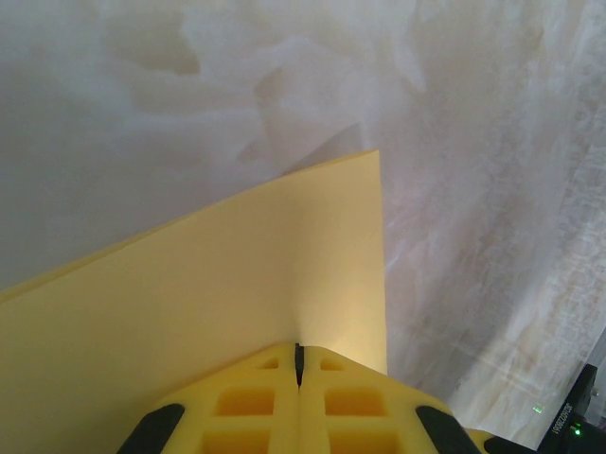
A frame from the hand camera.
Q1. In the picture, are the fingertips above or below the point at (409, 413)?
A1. above

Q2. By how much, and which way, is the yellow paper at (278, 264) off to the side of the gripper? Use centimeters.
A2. left 0.5 centimetres

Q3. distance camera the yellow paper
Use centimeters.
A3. 8.4 centimetres

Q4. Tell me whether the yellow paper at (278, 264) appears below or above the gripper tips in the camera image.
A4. above

